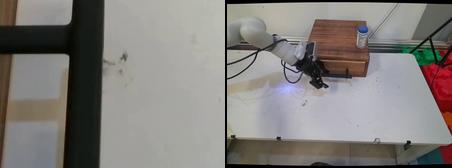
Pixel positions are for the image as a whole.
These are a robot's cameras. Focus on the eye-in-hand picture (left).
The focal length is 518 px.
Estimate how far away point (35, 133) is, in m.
0.289
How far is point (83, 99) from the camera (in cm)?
21.3
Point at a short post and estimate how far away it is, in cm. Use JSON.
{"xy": [22, 39], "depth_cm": 23.7}
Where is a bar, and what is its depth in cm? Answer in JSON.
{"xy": [82, 133], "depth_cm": 20.8}
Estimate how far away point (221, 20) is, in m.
0.301
